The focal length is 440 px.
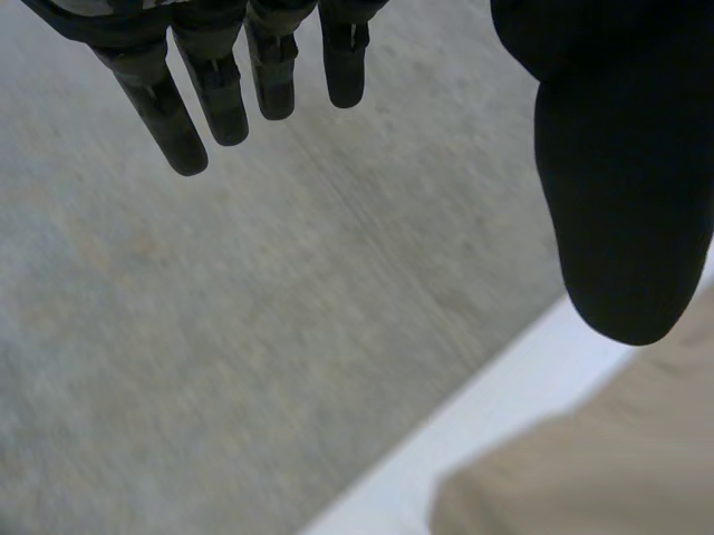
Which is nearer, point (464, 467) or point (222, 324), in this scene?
point (464, 467)

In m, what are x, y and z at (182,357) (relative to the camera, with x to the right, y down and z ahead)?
(-0.218, 0.107, 0.542)

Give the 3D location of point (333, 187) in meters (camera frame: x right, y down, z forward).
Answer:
(-0.034, -0.114, 0.597)

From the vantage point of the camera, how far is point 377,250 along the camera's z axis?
60.3cm

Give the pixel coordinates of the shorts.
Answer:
(591, 457)

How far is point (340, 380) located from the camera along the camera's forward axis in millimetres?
578

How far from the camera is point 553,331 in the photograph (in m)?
0.573

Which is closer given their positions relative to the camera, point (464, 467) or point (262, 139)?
point (464, 467)

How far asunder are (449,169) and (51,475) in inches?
24.95

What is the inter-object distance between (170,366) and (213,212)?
20.0 centimetres

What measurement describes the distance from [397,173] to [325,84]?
0.523 feet

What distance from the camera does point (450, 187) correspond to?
0.632m

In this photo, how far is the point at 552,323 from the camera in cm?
59.5

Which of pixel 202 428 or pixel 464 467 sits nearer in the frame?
pixel 464 467

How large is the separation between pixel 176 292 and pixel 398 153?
0.352 meters

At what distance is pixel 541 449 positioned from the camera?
1.309 ft

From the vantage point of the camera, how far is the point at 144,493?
1.711ft

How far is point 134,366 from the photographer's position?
20.88 inches
